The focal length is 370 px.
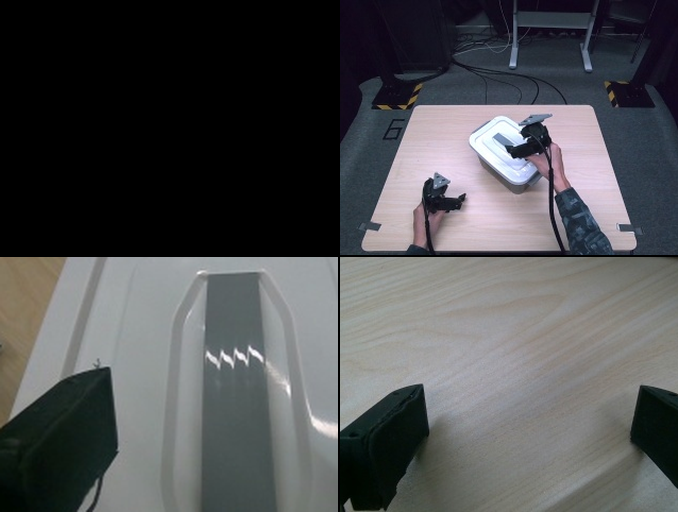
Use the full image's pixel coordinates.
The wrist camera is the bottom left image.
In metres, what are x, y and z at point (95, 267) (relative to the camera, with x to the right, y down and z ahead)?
(-0.039, -0.063, 0.204)

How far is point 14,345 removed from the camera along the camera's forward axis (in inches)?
13.90

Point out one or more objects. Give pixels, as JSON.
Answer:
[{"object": "flat grey handle", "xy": [239, 375]}, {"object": "clipped-on lid", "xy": [138, 325]}]

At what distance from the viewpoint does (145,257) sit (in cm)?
21.9

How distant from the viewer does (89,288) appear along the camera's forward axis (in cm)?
19.9

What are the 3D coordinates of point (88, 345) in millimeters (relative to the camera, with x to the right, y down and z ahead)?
(-39, -20, 194)

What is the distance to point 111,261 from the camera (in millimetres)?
216

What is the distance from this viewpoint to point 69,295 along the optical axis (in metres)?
0.193

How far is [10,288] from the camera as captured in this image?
1.288 ft

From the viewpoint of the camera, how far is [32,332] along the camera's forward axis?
1.173 ft

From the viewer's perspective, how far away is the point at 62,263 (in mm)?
399
